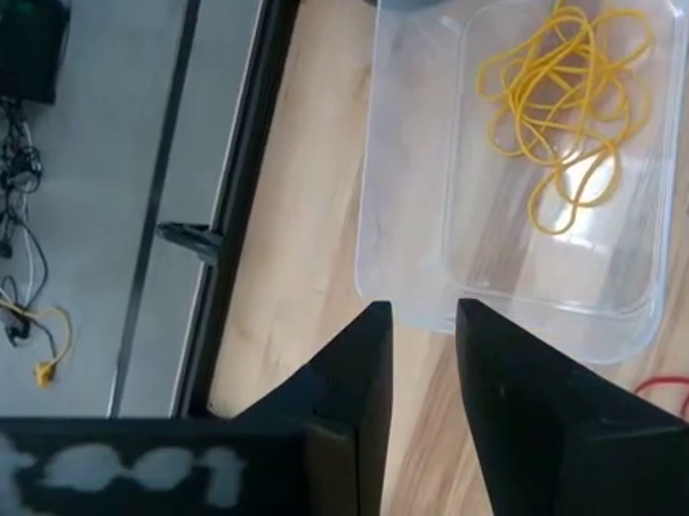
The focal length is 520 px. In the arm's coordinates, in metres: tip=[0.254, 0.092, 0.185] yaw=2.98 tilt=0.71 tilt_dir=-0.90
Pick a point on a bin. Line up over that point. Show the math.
Bin: pixel (518, 149)
Spot straight below the gripper: (597, 302)
Gap right in the picture ~ -0.039 m
Gap up in the picture ~ 0.088 m
Picture right, in the arm's axes = (cos(yaw), sin(yaw)) = (cos(2.98), sin(2.98)) = (-0.987, 0.161)
Picture up, in the arm's axes = (-sin(yaw), cos(yaw)) = (-0.161, -0.987)
Move = gap right * picture right + gap up * picture up = -0.039 * (-0.987, 0.161) + 0.088 * (-0.161, -0.987) = (0.024, -0.093) m
Goal = tip + move = (0.254, 0.092) + (0.024, -0.093) = (0.278, -0.001) m
Length of the move = sqrt(0.024**2 + (-0.093)**2) = 0.096 m
Already lined up (within 0.02 m)? 0.096 >= 0.02, so no
